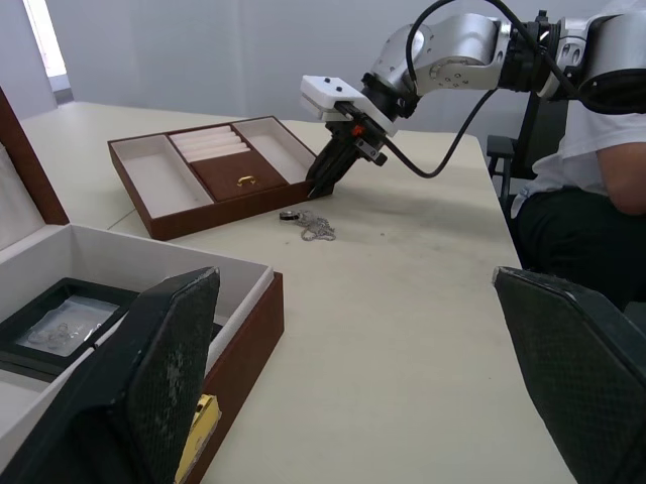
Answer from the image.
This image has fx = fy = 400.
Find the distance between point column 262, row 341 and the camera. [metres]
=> Approximately 0.245 m
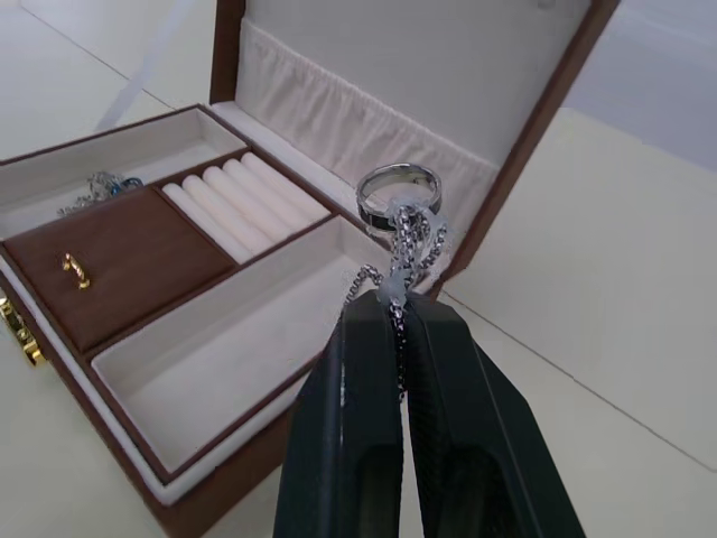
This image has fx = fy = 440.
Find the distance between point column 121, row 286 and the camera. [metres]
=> Approximately 0.198 m
